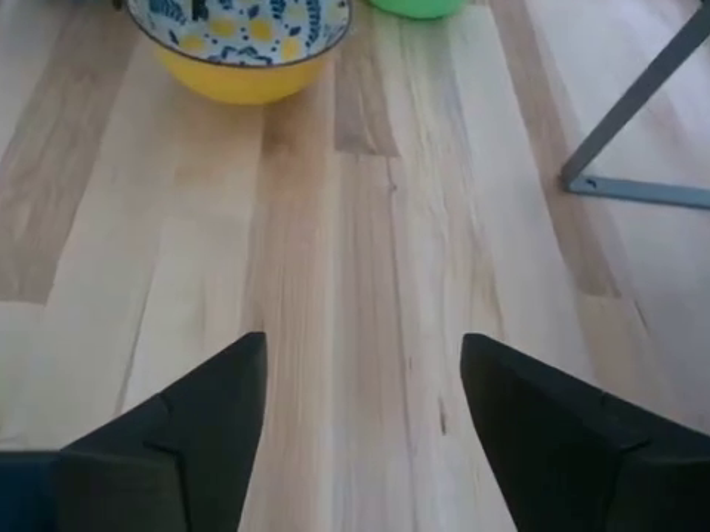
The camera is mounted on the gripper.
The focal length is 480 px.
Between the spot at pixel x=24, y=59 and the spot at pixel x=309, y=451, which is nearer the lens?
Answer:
Going with the spot at pixel x=309, y=451.
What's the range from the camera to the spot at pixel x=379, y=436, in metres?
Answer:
0.21 m.
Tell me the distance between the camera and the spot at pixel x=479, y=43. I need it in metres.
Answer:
It's about 0.38 m away.
